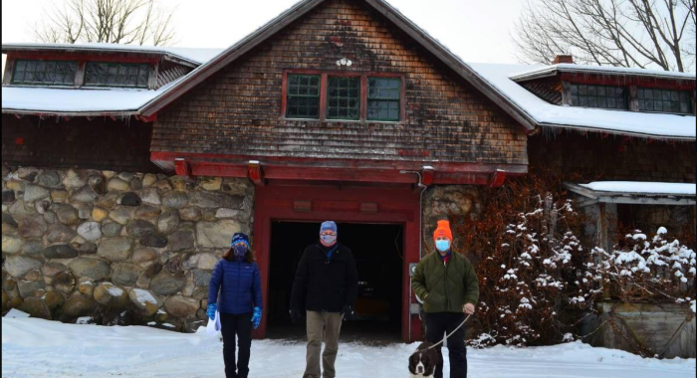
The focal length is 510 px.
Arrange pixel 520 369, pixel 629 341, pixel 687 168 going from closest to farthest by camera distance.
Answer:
pixel 520 369, pixel 629 341, pixel 687 168

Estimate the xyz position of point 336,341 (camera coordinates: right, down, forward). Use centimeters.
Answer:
(-14, 177, 591)

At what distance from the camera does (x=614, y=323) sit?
8.95 metres

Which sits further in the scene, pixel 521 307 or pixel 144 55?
pixel 144 55

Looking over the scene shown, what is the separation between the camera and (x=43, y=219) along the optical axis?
991 centimetres

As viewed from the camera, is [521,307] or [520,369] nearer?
[520,369]

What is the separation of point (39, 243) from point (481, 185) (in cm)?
867

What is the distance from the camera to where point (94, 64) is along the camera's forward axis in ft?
37.4

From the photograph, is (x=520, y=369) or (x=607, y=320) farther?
(x=607, y=320)

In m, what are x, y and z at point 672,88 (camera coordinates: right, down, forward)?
(7.74, -2.41, 12.20)

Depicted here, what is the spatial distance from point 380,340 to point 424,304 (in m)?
4.64

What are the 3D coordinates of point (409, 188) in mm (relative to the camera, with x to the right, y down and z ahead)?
(1243, -10, 10367)

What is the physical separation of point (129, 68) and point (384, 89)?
19.3ft

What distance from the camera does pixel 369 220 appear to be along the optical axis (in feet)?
33.8

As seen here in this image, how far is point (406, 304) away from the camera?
10055mm

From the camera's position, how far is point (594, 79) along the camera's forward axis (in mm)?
11906

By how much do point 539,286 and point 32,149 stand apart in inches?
400

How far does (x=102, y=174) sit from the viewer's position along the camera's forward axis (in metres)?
10.0

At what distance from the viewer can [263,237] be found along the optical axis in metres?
10.1

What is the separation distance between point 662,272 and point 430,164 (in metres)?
4.64

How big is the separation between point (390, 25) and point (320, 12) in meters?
1.42

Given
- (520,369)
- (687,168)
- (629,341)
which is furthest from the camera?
(687,168)

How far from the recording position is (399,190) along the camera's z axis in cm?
1040
